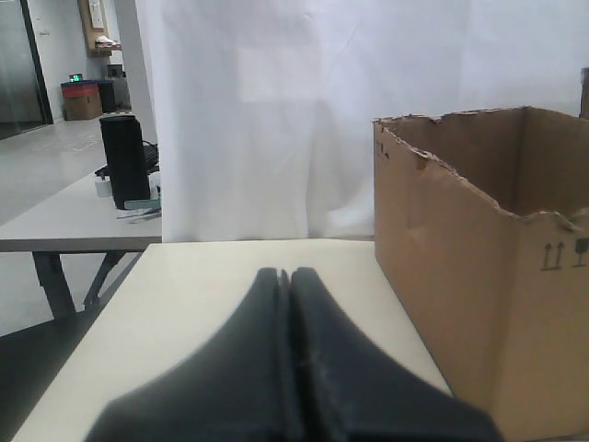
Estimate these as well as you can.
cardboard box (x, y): <488, 275>
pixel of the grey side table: <84, 215>
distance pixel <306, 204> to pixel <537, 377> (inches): 18
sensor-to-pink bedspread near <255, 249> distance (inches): no pink bedspread in view
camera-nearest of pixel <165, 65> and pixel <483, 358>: pixel <483, 358>
